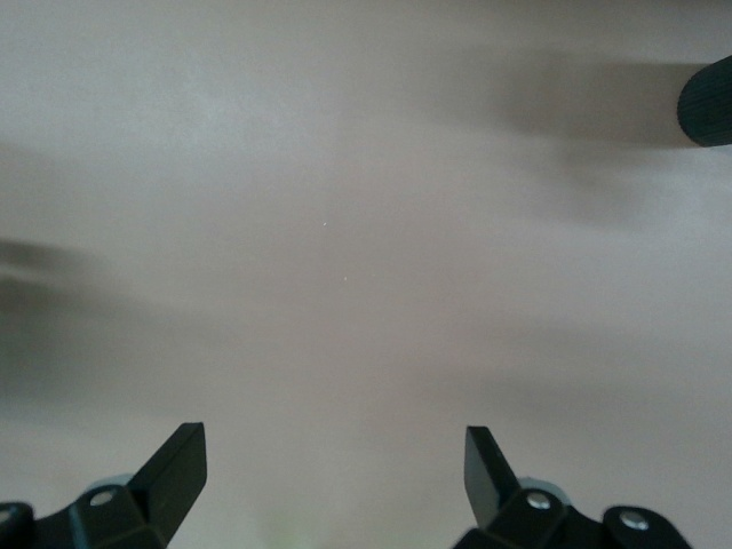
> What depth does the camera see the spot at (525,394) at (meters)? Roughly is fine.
Maybe 0.60 meters.
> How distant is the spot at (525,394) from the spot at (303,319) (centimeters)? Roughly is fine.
I'd say 32 centimeters.
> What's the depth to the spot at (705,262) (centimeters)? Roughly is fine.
Depth: 56 centimeters.
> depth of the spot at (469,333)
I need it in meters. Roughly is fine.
Depth: 0.59 meters.
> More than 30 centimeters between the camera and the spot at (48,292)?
Yep.
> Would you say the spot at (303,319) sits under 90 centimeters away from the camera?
Yep.
